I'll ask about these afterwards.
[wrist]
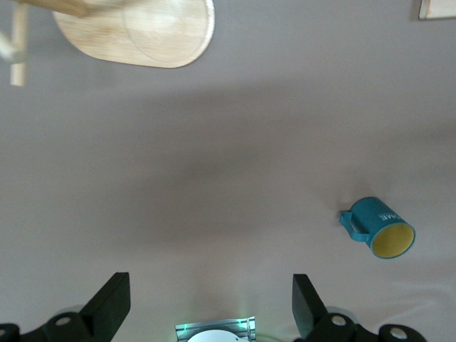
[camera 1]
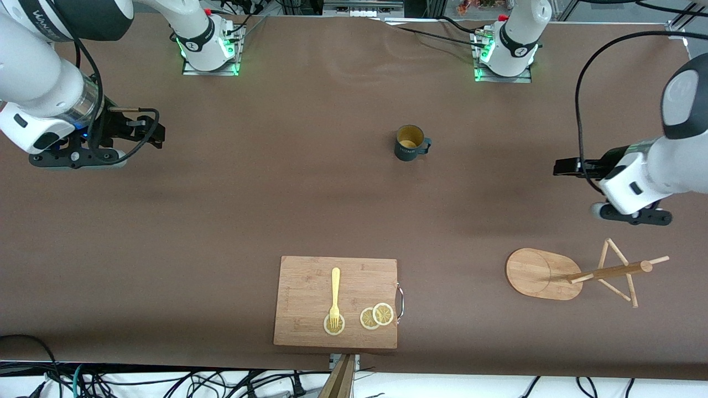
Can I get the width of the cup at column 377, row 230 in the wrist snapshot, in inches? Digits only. 3.1
